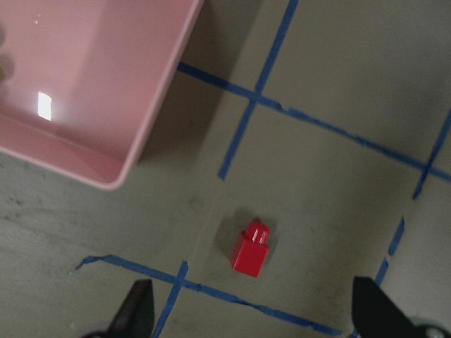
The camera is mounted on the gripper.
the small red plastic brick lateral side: Right
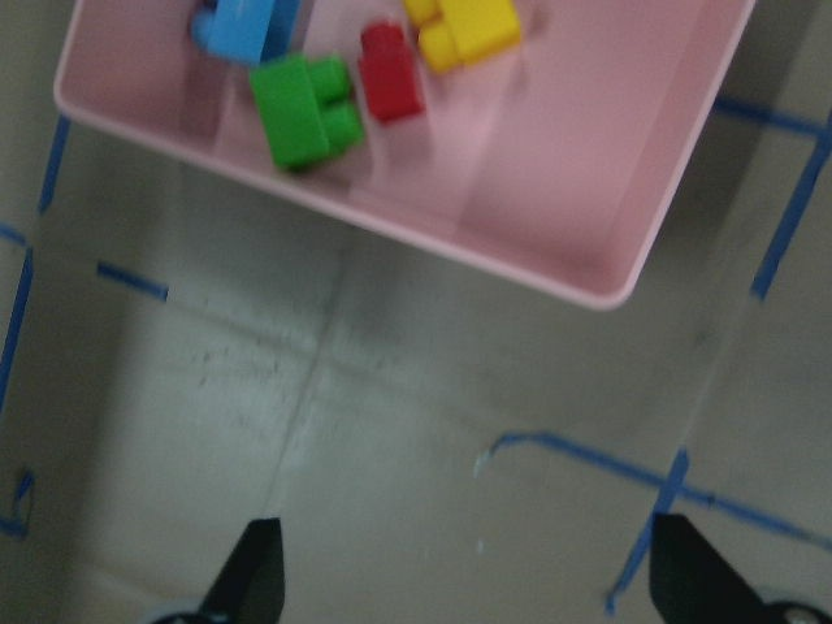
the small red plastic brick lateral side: Left
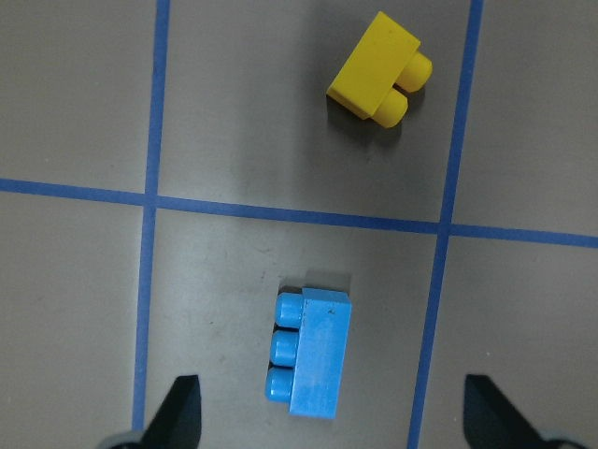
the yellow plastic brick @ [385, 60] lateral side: Right
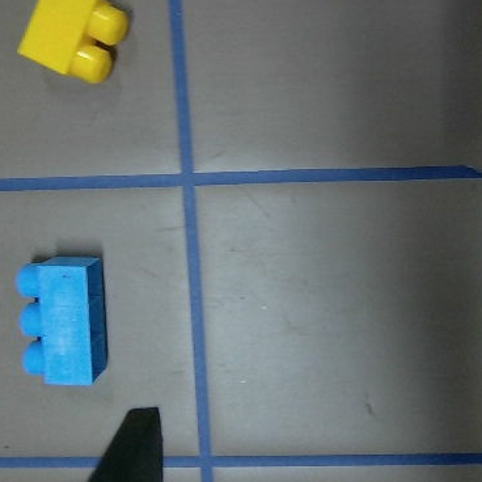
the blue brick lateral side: Left
